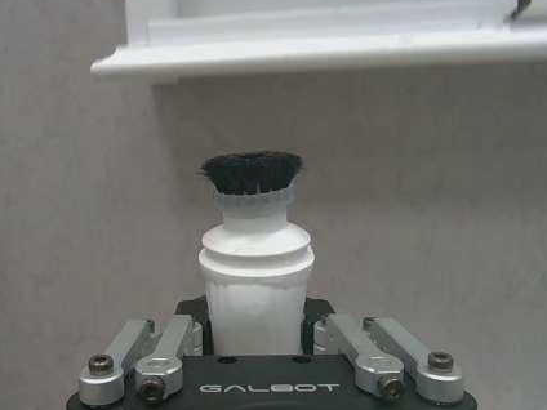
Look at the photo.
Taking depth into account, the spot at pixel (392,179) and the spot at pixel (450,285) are 4.4 inches apart.
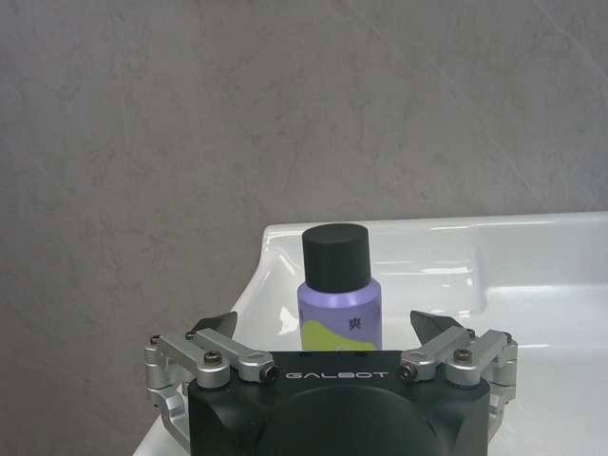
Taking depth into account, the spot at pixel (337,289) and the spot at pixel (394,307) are 7.0 inches apart.
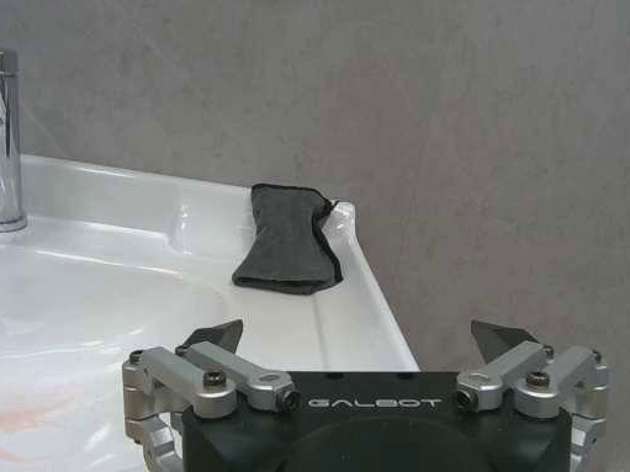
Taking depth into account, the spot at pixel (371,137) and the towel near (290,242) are 7.5 inches apart.
